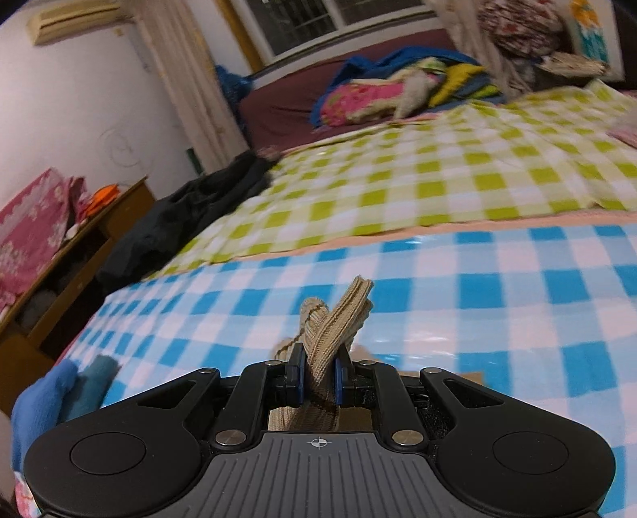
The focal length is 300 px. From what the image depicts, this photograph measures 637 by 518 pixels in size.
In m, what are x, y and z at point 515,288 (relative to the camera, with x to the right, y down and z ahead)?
(0.227, 0.031, 0.295)

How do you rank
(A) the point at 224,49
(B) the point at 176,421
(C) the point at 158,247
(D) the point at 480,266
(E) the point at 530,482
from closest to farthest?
(E) the point at 530,482, (B) the point at 176,421, (D) the point at 480,266, (C) the point at 158,247, (A) the point at 224,49

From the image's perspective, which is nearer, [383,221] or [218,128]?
[383,221]

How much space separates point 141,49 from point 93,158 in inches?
44.44

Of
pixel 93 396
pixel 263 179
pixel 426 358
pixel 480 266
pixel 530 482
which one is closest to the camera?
pixel 530 482

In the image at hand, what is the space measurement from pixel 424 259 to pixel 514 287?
0.130m

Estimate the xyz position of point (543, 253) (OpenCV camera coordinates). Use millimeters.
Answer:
(289, -12, 311)

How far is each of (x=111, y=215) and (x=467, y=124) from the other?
1.530 metres

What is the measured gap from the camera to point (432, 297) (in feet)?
1.104

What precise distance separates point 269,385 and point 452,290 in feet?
0.991

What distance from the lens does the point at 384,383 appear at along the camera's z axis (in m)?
0.079

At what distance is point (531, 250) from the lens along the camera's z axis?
323 mm

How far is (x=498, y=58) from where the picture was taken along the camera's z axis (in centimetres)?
123.3

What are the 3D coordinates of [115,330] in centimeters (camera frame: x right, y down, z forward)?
(-51.1, 17.0, 62.0)

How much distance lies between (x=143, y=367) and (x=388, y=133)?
922mm

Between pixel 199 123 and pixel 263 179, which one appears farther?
pixel 199 123

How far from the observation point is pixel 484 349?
0.257 metres

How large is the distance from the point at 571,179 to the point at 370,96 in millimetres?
1271

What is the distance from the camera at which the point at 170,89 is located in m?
1.923

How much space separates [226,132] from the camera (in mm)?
2115

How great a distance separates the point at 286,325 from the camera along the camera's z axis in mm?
397

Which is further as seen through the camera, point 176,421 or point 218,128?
point 218,128

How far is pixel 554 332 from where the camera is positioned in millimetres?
229
